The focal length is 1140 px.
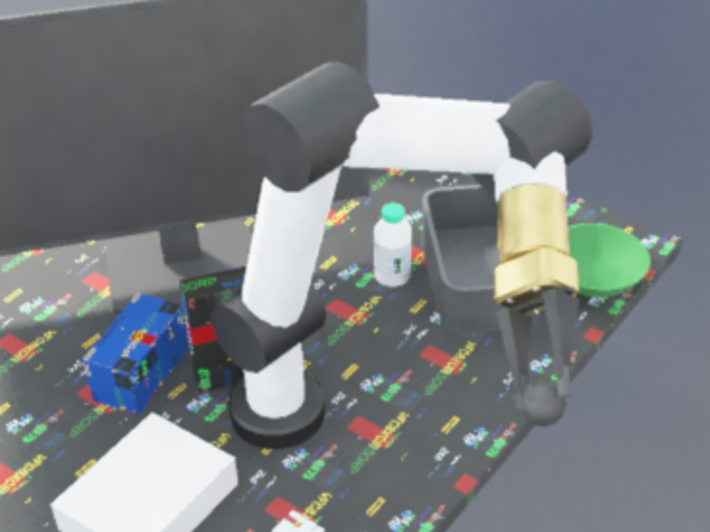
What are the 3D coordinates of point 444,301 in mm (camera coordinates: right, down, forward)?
(122, 49, 1535)

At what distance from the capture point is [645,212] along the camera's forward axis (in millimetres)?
2866

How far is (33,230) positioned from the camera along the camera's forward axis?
1556 mm

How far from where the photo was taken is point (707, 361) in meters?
2.459

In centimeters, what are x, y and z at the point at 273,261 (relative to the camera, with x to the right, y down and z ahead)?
(-8.6, -0.5, 119.8)

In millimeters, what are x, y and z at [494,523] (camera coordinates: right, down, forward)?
(267, 490, 2137)

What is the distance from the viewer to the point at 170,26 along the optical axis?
1.419 metres

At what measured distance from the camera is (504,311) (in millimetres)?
1105

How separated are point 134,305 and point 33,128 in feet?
0.847

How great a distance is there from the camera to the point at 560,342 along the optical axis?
1050 mm

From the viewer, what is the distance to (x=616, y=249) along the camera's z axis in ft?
5.428

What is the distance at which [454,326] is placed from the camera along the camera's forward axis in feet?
5.080

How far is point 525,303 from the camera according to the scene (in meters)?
1.104

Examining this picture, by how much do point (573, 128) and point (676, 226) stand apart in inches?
69.33
